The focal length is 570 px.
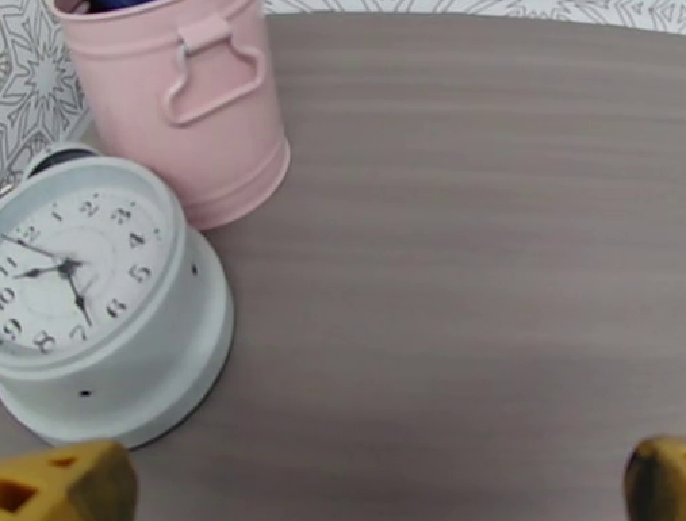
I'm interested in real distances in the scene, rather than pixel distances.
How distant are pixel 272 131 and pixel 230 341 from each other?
0.101 m

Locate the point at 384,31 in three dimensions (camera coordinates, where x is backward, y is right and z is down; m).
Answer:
(-0.373, 0.029, -0.159)

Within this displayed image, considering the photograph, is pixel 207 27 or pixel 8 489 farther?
pixel 207 27

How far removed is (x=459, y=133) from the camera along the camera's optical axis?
0.295 meters

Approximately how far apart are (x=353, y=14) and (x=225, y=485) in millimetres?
341

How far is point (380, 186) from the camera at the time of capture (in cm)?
27.4

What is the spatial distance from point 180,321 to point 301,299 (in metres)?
0.058

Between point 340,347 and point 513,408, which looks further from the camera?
point 340,347

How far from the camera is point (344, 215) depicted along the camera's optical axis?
0.263 metres

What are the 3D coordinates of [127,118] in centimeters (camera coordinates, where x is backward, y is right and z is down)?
(-21.2, -8.8, -5.6)

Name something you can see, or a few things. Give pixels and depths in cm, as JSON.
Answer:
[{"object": "pink pen cup", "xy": [179, 87], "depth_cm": 20.2}, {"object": "white alarm clock", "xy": [80, 295], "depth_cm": 18.5}]

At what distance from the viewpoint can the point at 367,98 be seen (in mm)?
322

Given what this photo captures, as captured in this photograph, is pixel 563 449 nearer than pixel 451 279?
Yes

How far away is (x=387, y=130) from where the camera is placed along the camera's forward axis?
0.300 metres

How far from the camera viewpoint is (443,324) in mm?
221

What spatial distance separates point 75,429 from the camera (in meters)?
0.184

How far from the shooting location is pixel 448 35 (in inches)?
14.35

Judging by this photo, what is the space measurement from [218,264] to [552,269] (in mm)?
141
